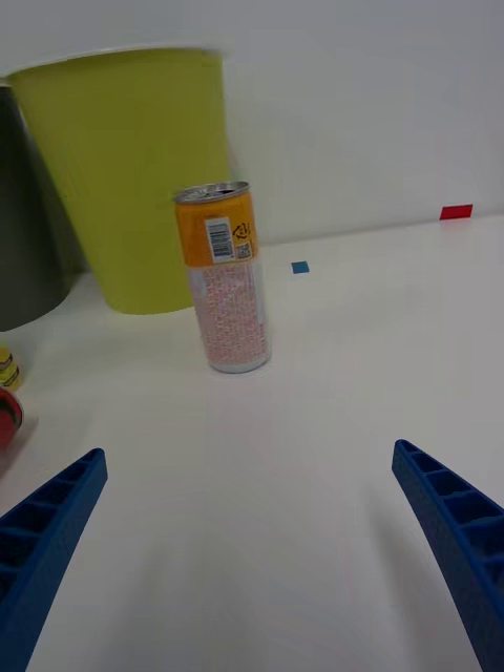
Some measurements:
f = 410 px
The upright orange-and-pink metal can @ <225, 278> appears at a camera distance of 11.0 inches.
Checking the surface at <245, 137> against the surface at <39, 522>, the farther from the camera turns out to be the surface at <245, 137>.
Between the surface at <464, 243> and the surface at <195, 487>, the one that lies farther from the camera is the surface at <464, 243>.
In terms of distance to the camera, between the surface at <310, 125> and the surface at <128, 397> the larger belongs to the surface at <310, 125>.
The surface at <162, 415> sits 11.3 inches from the camera.
distance from the upright orange-and-pink metal can @ <225, 278> to the surface at <464, 243> is roughly 14.1 inches
